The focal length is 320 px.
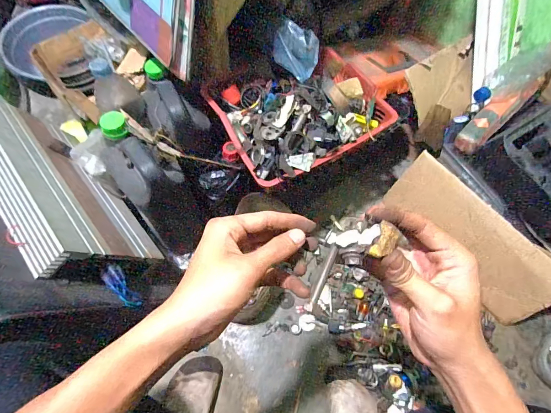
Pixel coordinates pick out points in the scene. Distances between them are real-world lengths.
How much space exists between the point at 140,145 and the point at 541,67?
2.929 ft

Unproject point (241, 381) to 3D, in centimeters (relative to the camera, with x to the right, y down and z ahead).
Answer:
(-7.2, 37.0, 67.6)

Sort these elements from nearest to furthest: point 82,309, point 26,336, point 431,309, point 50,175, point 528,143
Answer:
point 431,309 < point 26,336 < point 82,309 < point 50,175 < point 528,143

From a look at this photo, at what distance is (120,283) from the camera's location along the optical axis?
52.0 centimetres

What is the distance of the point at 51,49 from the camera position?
0.74 metres

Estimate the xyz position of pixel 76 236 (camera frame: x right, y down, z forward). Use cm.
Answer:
(-28.9, 4.4, 46.7)

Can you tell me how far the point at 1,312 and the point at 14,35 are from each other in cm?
99.5

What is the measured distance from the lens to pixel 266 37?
592 millimetres

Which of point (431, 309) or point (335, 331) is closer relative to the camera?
point (431, 309)

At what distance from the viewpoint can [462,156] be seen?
0.74 m

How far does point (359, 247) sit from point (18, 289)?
0.42 metres

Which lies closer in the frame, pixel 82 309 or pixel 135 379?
pixel 135 379

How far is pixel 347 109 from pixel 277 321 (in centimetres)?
48.6

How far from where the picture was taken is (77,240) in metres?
0.46

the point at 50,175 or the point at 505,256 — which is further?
the point at 505,256

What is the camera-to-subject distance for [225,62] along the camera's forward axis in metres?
0.59

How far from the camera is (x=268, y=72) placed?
628 mm

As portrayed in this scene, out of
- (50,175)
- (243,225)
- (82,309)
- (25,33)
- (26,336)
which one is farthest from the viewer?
(25,33)

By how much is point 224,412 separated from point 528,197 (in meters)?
0.78

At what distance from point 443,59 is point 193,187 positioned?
64.4 centimetres

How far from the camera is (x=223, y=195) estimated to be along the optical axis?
711 mm

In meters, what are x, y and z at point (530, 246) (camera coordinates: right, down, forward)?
(0.532, 0.084, 0.658)

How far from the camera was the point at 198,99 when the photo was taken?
24.09 inches
